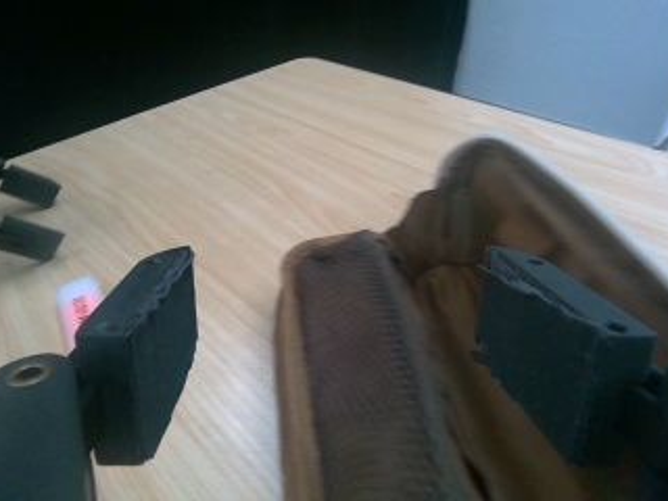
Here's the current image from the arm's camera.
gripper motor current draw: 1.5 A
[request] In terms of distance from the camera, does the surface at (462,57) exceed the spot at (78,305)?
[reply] yes
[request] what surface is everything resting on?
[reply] It's all on a light wood-grain tabletop.
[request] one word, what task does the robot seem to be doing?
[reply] Packing
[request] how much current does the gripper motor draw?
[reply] The gripper motor draws 1.5 A.
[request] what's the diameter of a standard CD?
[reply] A standard CD is 120 mm across.
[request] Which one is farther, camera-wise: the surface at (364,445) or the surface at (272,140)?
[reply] the surface at (272,140)
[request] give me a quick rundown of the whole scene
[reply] An open brown fabric pouch sits on a light wood-grain table, with dark gripper jaws in the foreground on either side of its near edge. A small pink and white item lies on the left, partly behind a jaw, and two more dark finger-like parts poke in from the left edge. The background is mostly dark, with a pale grey panel at the upper right.
